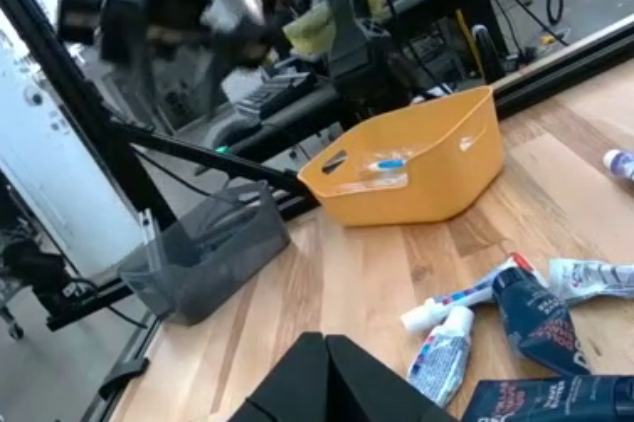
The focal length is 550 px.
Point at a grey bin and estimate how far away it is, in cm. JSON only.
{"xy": [184, 271], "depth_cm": 62.9}
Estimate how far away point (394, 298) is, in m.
0.463
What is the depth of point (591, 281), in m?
0.330
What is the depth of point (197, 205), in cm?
76.4
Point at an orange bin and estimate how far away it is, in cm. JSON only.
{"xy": [382, 187], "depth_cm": 54.3}
